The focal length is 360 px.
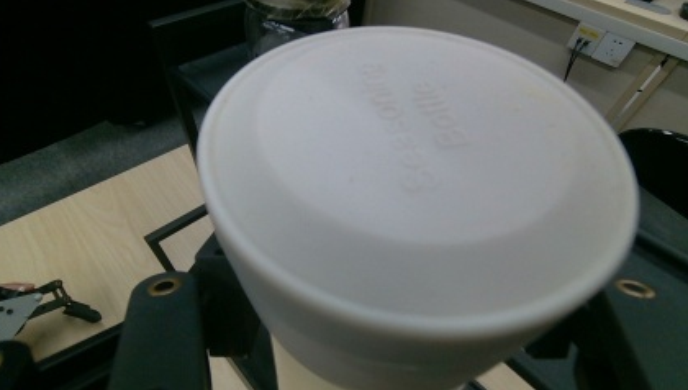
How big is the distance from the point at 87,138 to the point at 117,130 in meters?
0.109

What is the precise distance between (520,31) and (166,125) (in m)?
1.506

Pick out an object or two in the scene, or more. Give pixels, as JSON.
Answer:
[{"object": "white lid", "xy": [416, 172]}]

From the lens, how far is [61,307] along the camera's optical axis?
451mm

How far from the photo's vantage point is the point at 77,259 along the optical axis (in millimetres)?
498

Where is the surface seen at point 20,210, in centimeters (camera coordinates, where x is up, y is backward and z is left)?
(-5.2, -117.8, 108.3)

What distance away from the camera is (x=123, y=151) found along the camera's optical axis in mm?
1408

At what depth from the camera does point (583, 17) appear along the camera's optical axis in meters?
1.247

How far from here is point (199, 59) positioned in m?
0.315

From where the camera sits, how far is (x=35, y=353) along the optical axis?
415 mm

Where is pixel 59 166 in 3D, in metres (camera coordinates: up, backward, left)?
(0.107, -1.310, 1.059)

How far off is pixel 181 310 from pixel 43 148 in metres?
1.539

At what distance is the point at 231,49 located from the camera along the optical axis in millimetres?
332

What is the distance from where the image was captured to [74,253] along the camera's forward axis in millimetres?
504

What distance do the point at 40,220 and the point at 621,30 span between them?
5.471ft

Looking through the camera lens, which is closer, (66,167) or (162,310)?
(162,310)

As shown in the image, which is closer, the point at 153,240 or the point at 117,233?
the point at 153,240

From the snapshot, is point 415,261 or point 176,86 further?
point 176,86
